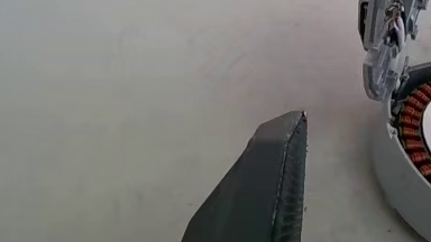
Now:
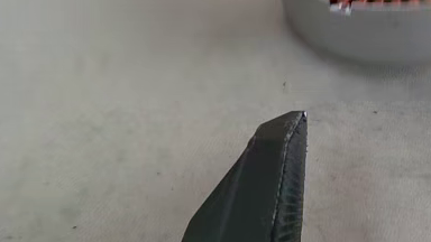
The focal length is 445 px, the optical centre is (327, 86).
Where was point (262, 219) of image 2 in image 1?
on the gripper
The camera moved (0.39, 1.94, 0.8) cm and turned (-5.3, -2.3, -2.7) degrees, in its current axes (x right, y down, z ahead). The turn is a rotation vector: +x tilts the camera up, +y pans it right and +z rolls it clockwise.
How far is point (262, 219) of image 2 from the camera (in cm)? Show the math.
Same point in image 1: it moves with the camera, so can't triangulate
Depth by eye ≈ 6.4 cm
